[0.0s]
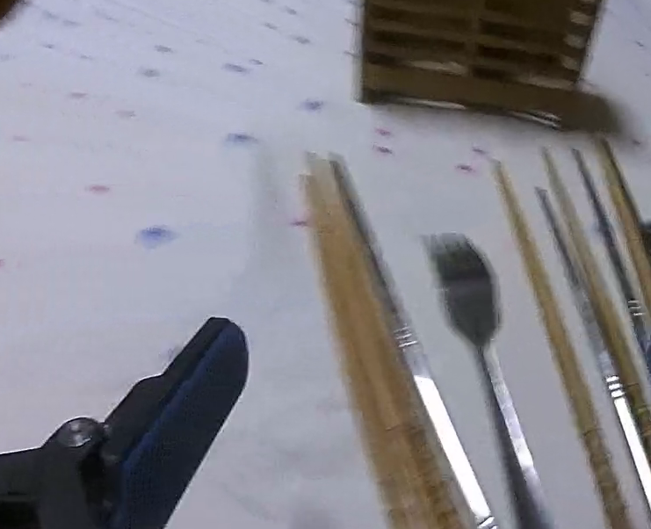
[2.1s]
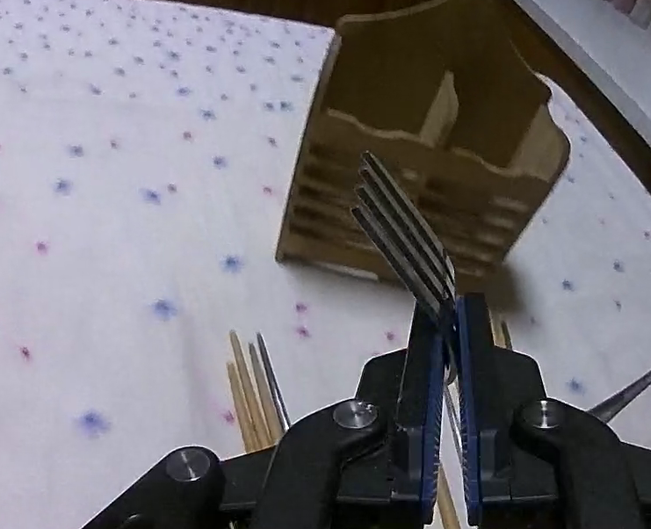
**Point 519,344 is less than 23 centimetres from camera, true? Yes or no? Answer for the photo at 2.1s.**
No

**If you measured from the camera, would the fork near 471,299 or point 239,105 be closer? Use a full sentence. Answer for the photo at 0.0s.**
Weighing the fork near 471,299 against point 239,105 for camera distance, the nearer is the fork near 471,299.

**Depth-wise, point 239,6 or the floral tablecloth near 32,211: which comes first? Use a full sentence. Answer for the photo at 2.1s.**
Between point 239,6 and the floral tablecloth near 32,211, the one that comes first in depth is the floral tablecloth near 32,211.

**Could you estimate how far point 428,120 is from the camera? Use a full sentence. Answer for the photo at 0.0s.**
Point 428,120 appears at a camera distance of 32.0 centimetres.

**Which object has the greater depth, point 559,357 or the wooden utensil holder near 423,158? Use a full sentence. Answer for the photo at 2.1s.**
Comparing the wooden utensil holder near 423,158 and point 559,357, the more distant object is point 559,357.

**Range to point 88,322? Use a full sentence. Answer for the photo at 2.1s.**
The depth of point 88,322 is 28.4 centimetres.

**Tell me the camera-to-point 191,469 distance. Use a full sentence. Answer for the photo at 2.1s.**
The camera sees point 191,469 at a depth of 8.9 centimetres.

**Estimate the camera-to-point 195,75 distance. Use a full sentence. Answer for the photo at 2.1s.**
Measured from the camera, point 195,75 is 46.3 centimetres away.

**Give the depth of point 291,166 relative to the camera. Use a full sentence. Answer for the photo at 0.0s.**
Point 291,166 is at a depth of 28.9 centimetres.

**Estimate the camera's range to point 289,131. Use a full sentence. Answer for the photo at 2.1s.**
Point 289,131 sits 44.7 centimetres from the camera.

